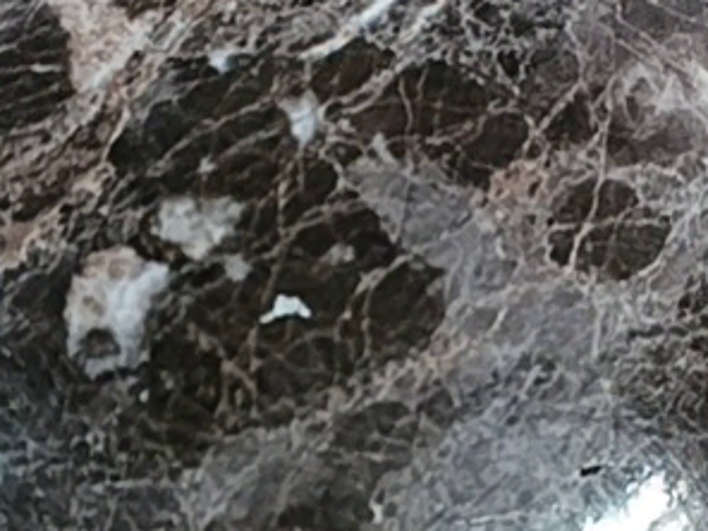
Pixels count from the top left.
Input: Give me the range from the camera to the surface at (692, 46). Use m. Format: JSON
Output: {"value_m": 0.120}
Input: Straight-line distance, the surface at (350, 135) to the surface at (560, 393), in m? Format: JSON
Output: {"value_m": 0.046}
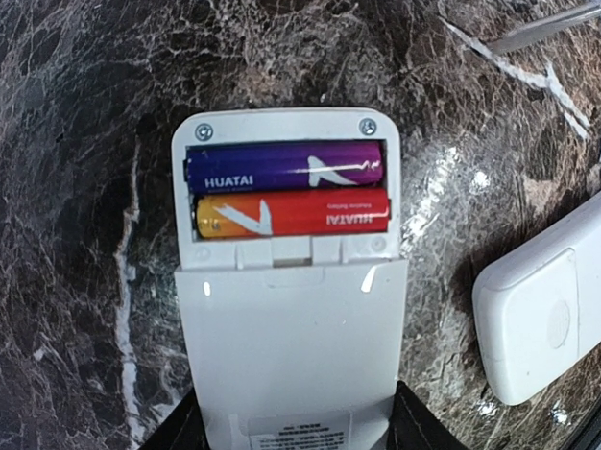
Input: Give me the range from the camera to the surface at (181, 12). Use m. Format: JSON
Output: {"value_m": 0.076}
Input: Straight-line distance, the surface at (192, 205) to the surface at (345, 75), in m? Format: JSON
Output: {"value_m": 0.052}
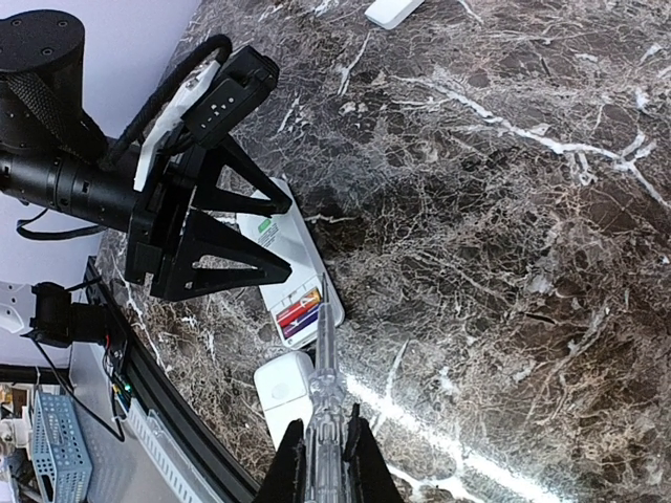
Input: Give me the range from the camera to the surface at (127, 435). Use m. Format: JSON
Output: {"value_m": 0.421}
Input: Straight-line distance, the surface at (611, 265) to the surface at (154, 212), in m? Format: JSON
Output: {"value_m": 0.250}
